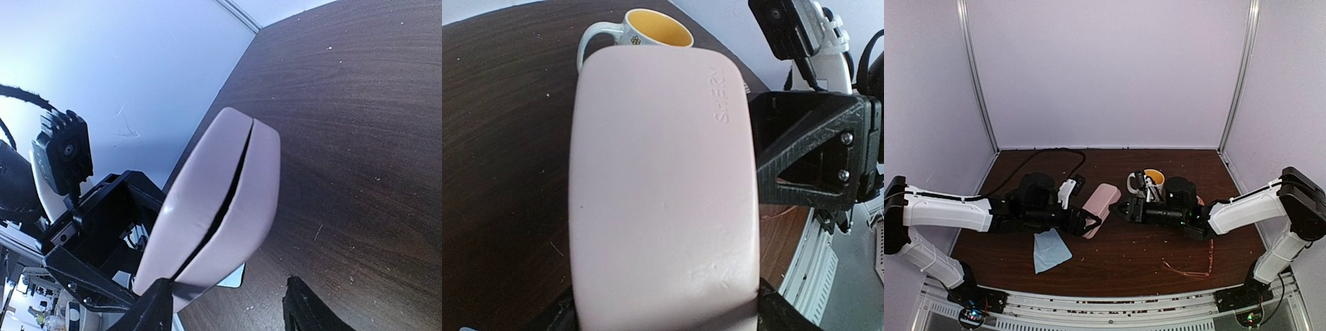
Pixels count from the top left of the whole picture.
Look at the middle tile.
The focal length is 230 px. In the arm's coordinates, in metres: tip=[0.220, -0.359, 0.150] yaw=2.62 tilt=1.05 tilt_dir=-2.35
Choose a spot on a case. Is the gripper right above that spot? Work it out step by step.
Case: pixel (663, 179)
Spot straight below the gripper: (671, 292)
Error right in the image ≈ -0.020 m
Error up in the image ≈ 0.033 m
Image right, in the arm's axes = (cos(yaw), sin(yaw)) = (cos(2.62), sin(2.62)) = (-0.867, 0.498)
Image up, in the arm's axes = (-sin(yaw), cos(yaw)) = (-0.498, -0.867)
Move = error right * image right + error up * image up = -0.020 * (-0.867, 0.498) + 0.033 * (-0.498, -0.867) = (0.001, -0.039) m
Goal = tip + move = (0.220, -0.359) + (0.001, -0.039) = (0.221, -0.398) m
Length of the move = sqrt(0.001^2 + (-0.039)^2) = 0.039 m
Lined up (within 0.02 m)? 0.039 >= 0.02, so no
